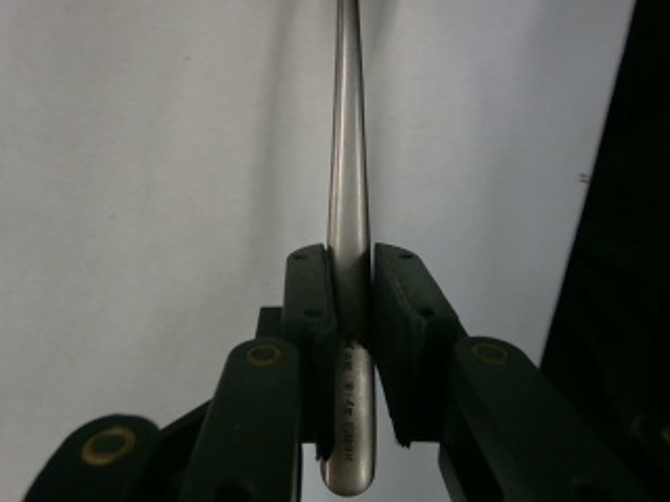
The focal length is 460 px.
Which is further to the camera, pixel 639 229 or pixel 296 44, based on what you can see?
pixel 639 229

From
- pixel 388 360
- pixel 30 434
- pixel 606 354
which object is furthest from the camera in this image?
pixel 606 354

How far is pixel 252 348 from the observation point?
0.069 m

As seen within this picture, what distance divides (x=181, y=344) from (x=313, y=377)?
0.083m

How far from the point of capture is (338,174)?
92 mm

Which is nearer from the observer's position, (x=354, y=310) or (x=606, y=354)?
(x=354, y=310)

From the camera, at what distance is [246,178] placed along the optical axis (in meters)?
0.142

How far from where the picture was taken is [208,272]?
14.1 centimetres

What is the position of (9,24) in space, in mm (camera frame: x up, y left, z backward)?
(71, 102, -136)

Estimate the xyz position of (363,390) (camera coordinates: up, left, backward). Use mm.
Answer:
(-28, -6, -91)

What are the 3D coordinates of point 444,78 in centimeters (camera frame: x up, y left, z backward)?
(5.5, -3.5, -14.6)

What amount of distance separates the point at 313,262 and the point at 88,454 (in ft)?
0.171

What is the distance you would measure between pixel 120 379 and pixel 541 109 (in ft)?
0.521

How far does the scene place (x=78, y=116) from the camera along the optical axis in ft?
0.451

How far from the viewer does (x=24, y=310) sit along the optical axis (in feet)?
0.451

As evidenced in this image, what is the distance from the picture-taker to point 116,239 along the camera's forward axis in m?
0.139

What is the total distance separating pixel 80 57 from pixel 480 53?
12.6cm

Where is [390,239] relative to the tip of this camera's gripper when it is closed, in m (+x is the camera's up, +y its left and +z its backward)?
(0.011, -0.014, -0.031)

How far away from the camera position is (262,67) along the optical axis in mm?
141

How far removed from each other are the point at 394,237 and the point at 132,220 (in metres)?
0.082

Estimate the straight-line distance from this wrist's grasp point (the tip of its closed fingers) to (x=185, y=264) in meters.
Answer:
0.057

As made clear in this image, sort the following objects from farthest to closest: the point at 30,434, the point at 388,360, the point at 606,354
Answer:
the point at 606,354
the point at 30,434
the point at 388,360

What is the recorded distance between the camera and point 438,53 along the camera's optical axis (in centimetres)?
14.5

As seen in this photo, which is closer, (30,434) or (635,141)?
(30,434)

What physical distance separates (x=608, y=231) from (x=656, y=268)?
0.026 metres

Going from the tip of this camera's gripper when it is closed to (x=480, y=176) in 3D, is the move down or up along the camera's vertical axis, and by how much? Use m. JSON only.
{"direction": "up", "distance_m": 0.031}

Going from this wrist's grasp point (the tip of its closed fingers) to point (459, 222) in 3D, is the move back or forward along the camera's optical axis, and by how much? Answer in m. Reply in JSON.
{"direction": "forward", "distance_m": 0.033}
